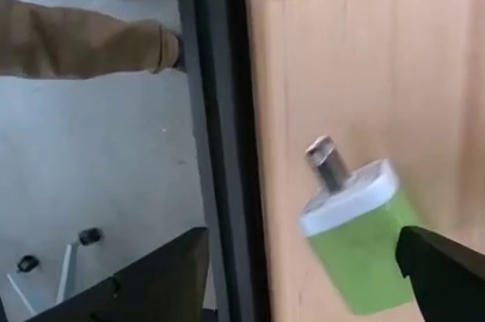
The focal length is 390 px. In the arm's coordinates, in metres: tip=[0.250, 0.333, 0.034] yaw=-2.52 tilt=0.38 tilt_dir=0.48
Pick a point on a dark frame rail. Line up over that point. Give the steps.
Dark frame rail: at (215, 144)
Spot straight below the gripper: (324, 225)
Error right in the picture ≈ -0.054 m
Error up in the picture ≈ 0.015 m
Picture right, in the arm's axes = (cos(yaw), sin(yaw)) = (cos(-2.52), sin(-2.52)) = (-0.813, -0.582)
Picture up, in the arm's axes = (-sin(yaw), cos(yaw)) = (0.582, -0.813)
Move = error right × picture right + error up × picture up = -0.054 × (-0.813, -0.582) + 0.015 × (0.582, -0.813) = (0.053, 0.019) m
Goal = tip + move = (0.250, 0.333) + (0.053, 0.019) = (0.303, 0.352) m
Length of the move = √(0.053² + 0.019²) = 0.056 m
Lined up before moving (within 0.02 m)? 0.056 ≥ 0.02, so no
